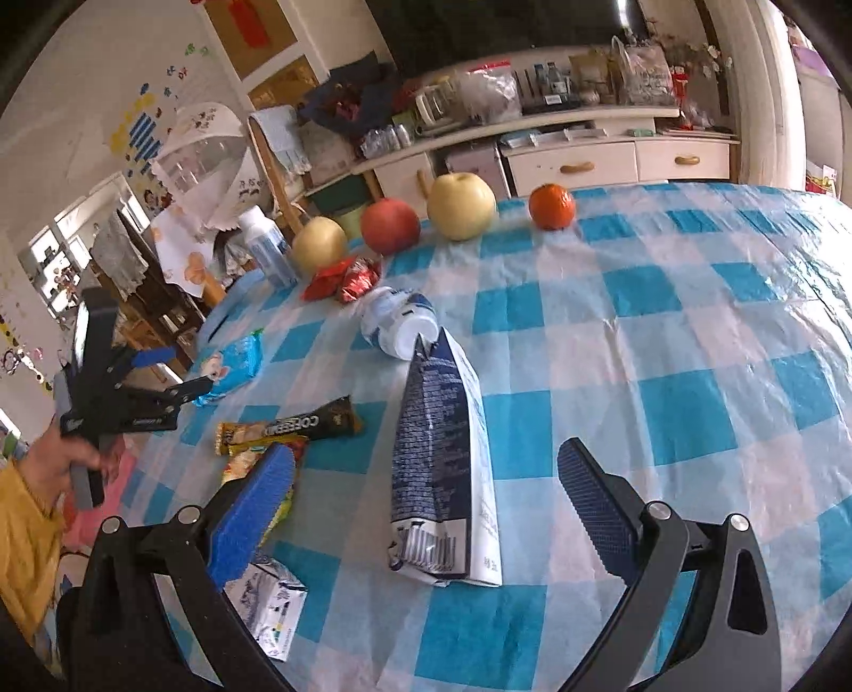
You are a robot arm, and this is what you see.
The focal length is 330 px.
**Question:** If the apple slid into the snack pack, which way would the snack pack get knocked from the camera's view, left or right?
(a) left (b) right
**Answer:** (a) left

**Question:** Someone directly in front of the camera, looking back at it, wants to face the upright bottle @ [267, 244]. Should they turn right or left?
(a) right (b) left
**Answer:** (a) right

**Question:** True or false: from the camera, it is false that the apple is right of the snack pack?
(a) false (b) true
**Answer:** (a) false

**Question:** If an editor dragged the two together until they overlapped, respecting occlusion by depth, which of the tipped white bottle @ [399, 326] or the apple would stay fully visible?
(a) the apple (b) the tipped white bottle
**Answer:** (b) the tipped white bottle

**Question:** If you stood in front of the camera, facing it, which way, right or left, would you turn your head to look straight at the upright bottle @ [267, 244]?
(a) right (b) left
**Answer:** (a) right

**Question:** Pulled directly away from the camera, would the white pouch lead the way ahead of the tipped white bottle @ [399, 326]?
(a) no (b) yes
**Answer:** (a) no

